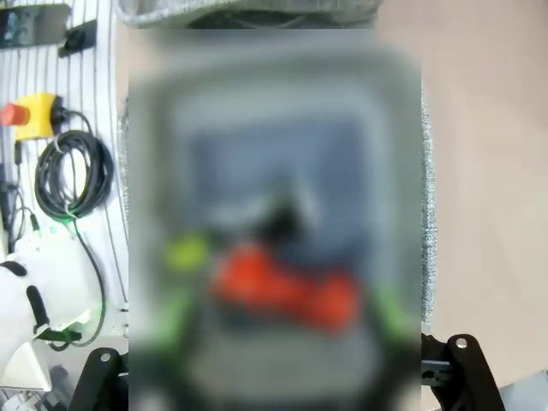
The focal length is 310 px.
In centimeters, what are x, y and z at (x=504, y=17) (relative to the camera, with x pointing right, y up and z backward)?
(27.9, 23.6, -24.4)

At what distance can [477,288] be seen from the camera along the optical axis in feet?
0.958

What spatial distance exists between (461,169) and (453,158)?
0.58 inches

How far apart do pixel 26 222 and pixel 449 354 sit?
623 mm

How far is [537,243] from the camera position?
280 mm

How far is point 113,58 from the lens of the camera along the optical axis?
1.353 ft

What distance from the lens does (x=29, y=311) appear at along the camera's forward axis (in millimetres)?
288

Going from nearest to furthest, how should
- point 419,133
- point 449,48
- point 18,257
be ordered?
1. point 419,133
2. point 449,48
3. point 18,257

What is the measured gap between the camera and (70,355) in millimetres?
513

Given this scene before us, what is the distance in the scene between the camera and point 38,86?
16.66 inches

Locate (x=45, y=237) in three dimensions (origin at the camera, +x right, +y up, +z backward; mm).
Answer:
(-362, -41, -395)

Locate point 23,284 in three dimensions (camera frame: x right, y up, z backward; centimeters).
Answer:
(-32.0, -9.3, -29.4)

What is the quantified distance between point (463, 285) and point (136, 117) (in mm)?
356

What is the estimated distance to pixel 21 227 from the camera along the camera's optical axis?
0.439 metres

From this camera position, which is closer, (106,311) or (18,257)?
(18,257)

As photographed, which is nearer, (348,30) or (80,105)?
(348,30)

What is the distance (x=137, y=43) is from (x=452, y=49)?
33.6 centimetres

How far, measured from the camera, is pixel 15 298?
0.273m

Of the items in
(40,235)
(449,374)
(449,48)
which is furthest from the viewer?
(40,235)

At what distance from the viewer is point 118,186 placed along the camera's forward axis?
0.444 m

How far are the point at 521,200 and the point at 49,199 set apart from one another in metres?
0.675

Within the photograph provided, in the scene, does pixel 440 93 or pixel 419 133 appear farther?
pixel 440 93

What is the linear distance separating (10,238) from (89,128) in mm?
288
